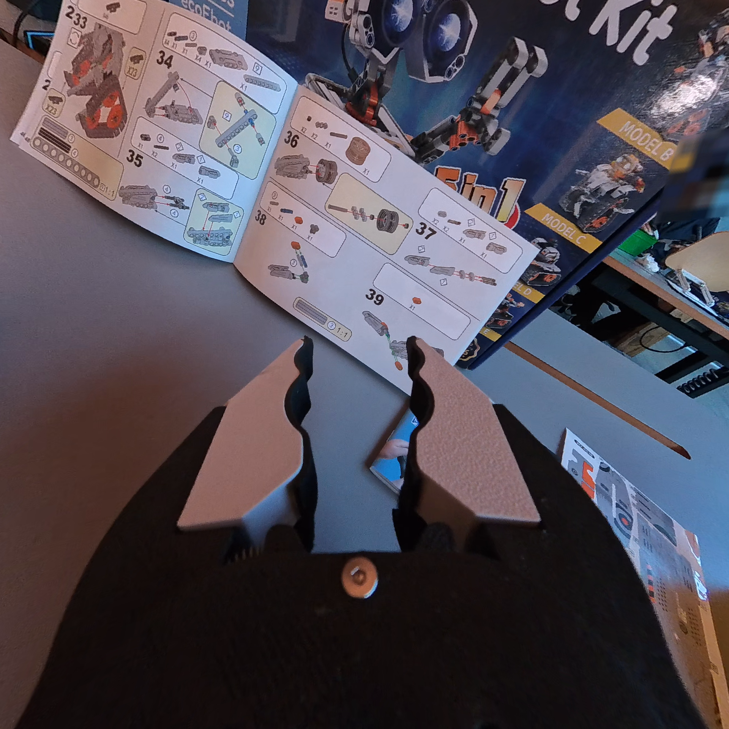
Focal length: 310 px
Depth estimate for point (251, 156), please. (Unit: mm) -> 200 mm.
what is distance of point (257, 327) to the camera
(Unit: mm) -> 209 mm.
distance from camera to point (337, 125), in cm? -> 18.6 cm.
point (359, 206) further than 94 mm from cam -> Yes.
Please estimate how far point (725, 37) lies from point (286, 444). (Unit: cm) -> 23.3 cm.
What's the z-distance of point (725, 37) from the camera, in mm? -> 125 mm.
